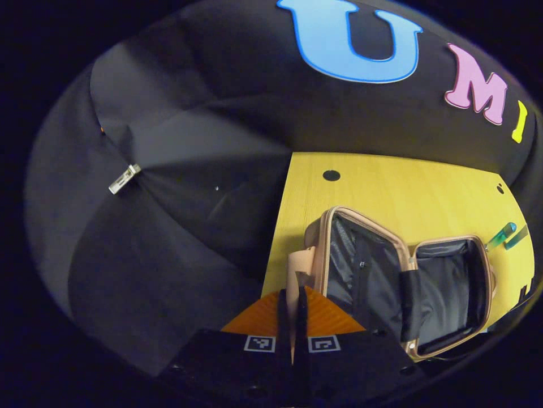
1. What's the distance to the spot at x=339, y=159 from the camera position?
54.1 centimetres
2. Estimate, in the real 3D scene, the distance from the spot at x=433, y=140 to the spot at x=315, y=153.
41.4 centimetres
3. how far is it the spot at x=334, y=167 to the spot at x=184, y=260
52.3 centimetres
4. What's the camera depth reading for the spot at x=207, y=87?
33.3 centimetres
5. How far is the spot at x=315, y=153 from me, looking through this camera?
57.6 centimetres
